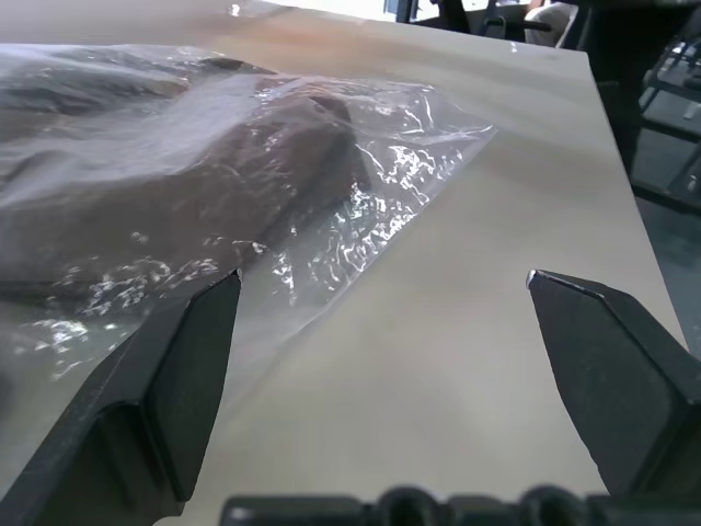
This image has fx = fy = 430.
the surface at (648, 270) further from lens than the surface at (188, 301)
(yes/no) yes
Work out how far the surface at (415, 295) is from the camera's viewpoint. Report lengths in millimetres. 152
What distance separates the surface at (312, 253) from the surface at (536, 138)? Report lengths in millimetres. 197
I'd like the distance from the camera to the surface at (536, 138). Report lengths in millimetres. 279
